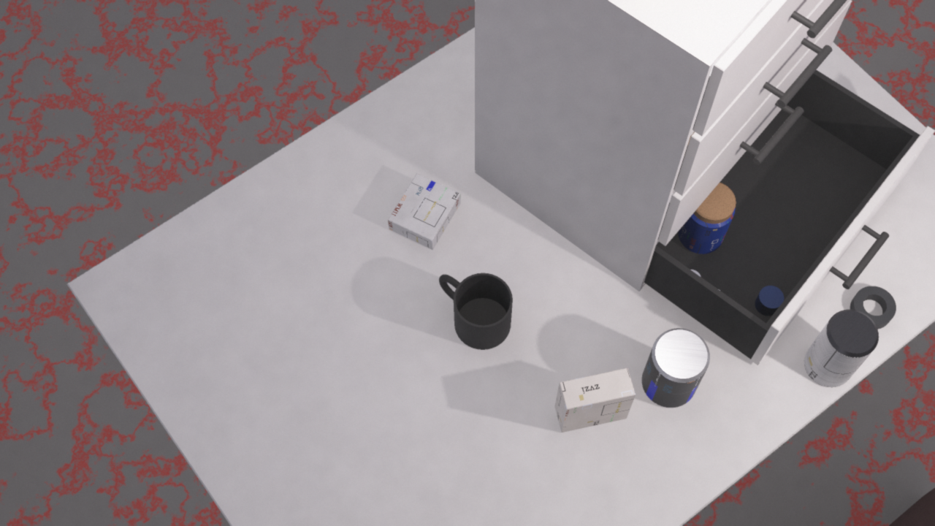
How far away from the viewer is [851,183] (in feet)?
5.654

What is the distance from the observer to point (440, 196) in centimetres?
169.4

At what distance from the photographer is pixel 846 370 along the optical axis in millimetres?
1538

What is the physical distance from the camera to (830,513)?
2.468m

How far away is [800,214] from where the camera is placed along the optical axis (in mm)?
1702

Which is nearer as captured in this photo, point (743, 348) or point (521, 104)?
point (521, 104)

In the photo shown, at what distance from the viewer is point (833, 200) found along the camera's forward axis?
1.712m

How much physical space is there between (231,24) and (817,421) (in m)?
1.711

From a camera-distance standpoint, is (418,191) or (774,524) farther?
(774,524)

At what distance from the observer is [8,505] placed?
2.484 metres

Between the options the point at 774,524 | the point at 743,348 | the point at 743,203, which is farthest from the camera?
the point at 774,524

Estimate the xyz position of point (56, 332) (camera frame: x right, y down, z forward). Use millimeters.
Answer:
(-919, 154, 2650)

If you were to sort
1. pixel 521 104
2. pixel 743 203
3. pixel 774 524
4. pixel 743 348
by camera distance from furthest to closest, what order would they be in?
pixel 774 524 > pixel 743 203 > pixel 743 348 > pixel 521 104

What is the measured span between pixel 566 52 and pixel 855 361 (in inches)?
21.86

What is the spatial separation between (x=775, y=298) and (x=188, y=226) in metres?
0.834

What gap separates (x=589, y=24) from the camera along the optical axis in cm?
125.4

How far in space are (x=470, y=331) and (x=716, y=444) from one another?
35.8 centimetres

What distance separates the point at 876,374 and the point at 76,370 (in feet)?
5.773

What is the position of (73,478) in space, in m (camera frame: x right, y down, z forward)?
(-0.834, 0.455, 2.508)

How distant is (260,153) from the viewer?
284.3cm

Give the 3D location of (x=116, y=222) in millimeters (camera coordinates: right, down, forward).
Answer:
(-819, -95, 2766)

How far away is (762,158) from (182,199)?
165.5cm
